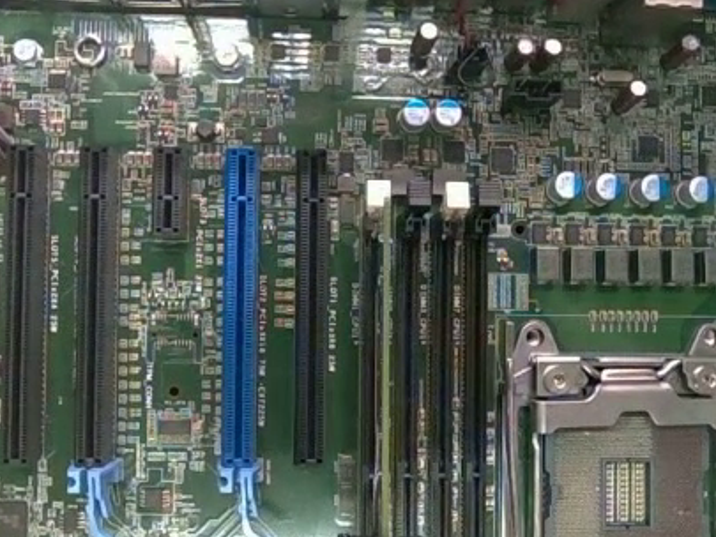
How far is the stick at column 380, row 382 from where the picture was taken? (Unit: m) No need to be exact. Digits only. 0.21
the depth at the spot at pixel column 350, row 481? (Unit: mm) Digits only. 206
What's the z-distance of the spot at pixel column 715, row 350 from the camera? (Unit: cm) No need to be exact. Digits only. 22
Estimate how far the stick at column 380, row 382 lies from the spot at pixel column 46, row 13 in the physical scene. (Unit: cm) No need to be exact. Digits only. 15
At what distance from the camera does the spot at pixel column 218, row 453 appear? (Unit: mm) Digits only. 204
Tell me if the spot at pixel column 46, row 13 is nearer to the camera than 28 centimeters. Yes.
